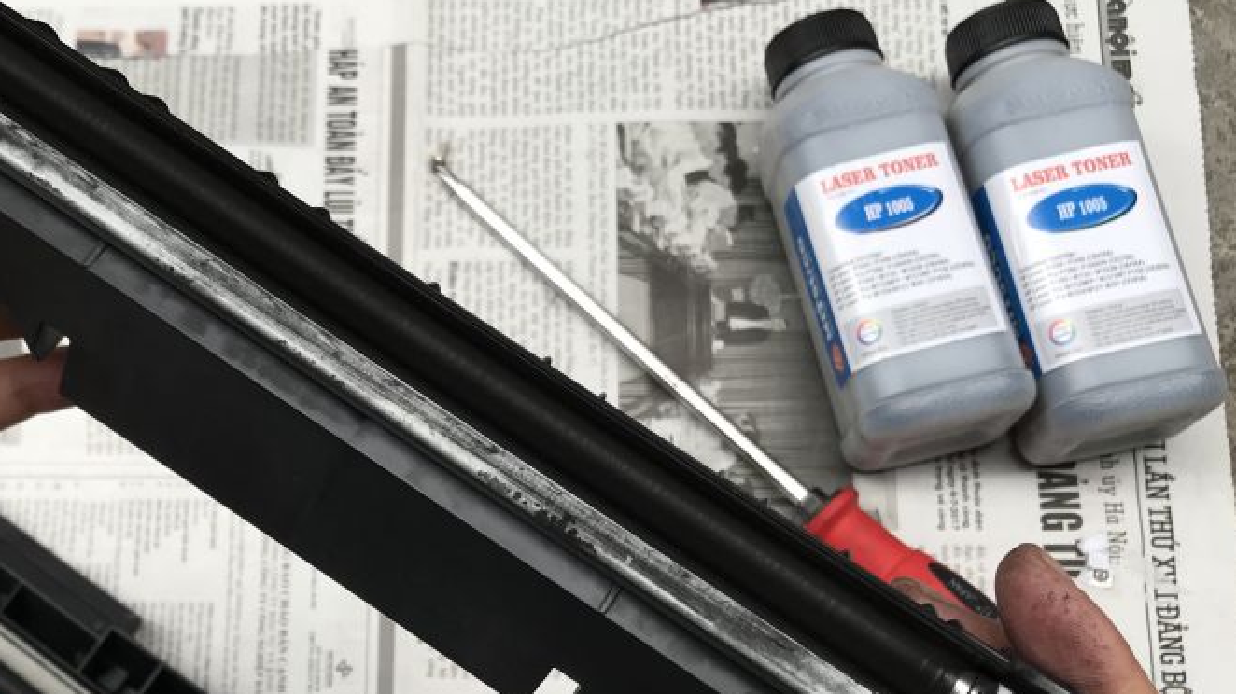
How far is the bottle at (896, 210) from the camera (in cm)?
56.3
